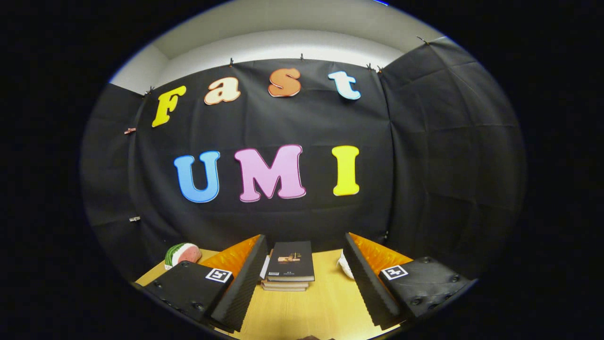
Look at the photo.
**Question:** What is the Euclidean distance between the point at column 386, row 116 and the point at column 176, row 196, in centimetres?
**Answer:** 164.9cm.

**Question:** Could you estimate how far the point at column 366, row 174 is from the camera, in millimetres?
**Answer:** 956mm.

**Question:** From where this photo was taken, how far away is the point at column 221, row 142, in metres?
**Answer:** 0.799m.

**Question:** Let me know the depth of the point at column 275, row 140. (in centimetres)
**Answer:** 84.9cm.

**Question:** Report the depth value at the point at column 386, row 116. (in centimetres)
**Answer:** 100.3cm.

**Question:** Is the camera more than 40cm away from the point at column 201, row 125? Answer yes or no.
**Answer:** Yes.

